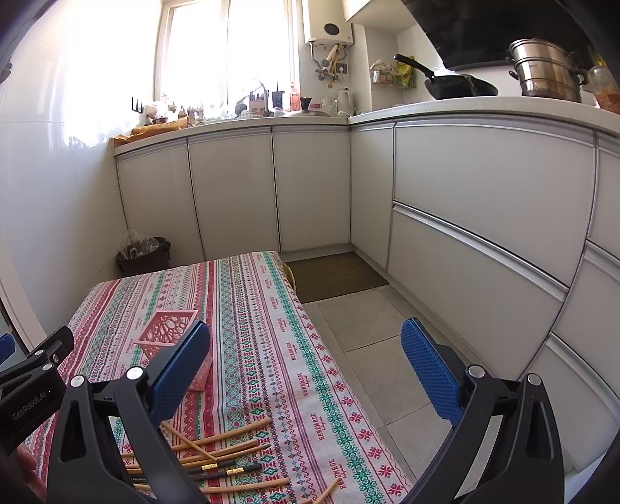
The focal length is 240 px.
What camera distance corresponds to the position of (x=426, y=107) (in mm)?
554

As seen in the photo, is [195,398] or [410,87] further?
[410,87]

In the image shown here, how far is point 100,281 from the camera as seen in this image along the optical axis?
0.687 meters

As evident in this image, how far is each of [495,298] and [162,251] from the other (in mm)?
1199

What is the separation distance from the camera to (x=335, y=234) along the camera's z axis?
1327 mm

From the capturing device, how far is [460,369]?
69 mm

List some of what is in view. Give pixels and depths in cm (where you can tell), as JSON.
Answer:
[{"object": "holder", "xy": [171, 337]}, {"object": "chopsticks", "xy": [228, 449], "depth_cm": 20.1}, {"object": "brown mat", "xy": [333, 275], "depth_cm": 118.9}]

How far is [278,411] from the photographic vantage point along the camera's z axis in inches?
10.30

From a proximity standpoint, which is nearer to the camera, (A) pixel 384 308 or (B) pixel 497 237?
(B) pixel 497 237

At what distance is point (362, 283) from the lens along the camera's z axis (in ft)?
3.654

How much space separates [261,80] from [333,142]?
92.6 cm

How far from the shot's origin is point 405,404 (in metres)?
0.531

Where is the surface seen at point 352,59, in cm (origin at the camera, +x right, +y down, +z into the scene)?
(33.9, -142.3, 127.1)

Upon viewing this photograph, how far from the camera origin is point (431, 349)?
0.083 meters

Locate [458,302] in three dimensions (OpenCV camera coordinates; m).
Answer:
(0.472, 0.141, 0.622)

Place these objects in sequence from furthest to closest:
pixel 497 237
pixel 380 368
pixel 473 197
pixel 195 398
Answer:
pixel 380 368
pixel 473 197
pixel 497 237
pixel 195 398

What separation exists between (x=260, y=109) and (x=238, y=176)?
0.679m

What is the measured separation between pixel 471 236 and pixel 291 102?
4.885 feet
